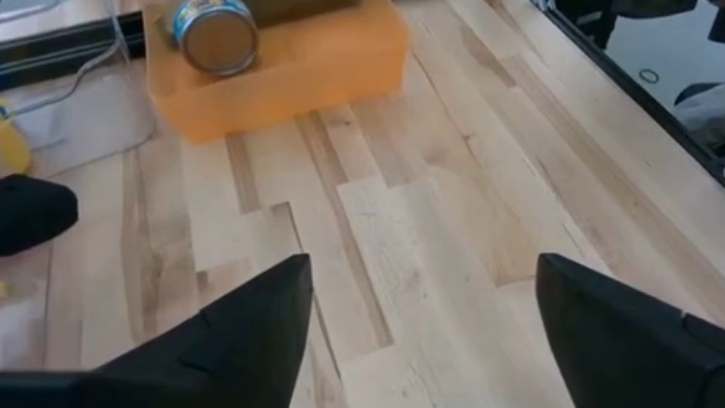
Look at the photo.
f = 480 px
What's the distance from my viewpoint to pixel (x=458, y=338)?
13.5 in
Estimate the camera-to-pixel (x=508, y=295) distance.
14.1 in
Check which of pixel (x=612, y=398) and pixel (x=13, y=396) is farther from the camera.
pixel (x=612, y=398)
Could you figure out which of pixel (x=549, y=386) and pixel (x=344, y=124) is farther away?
pixel (x=344, y=124)
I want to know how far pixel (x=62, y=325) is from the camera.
14.8 in
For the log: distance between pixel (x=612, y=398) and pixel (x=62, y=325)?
16.0 in
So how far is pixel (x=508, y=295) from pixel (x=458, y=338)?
2.0 in
